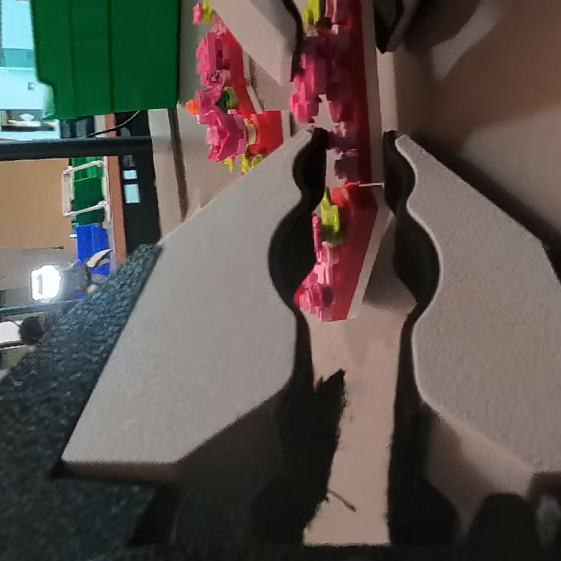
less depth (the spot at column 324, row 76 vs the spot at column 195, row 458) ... the spot at column 195, row 458
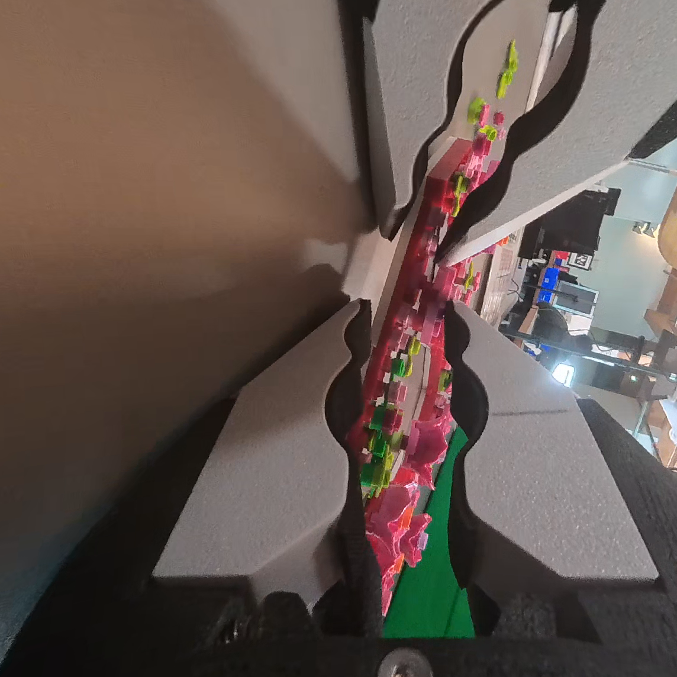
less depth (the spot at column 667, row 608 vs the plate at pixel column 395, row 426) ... the spot at column 667, row 608
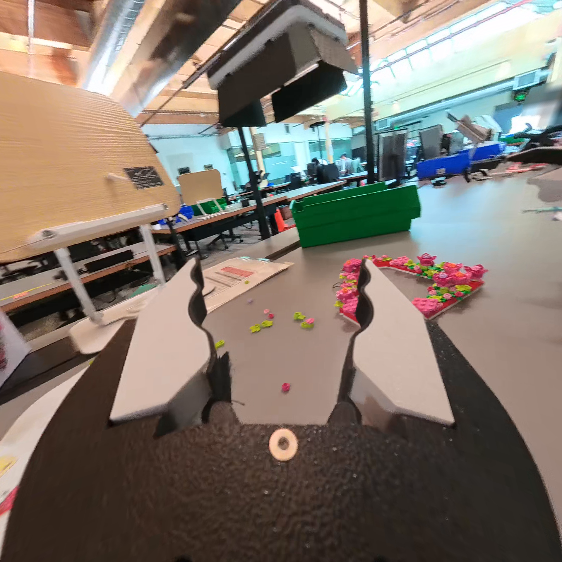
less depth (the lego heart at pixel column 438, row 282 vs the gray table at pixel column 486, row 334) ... the gray table
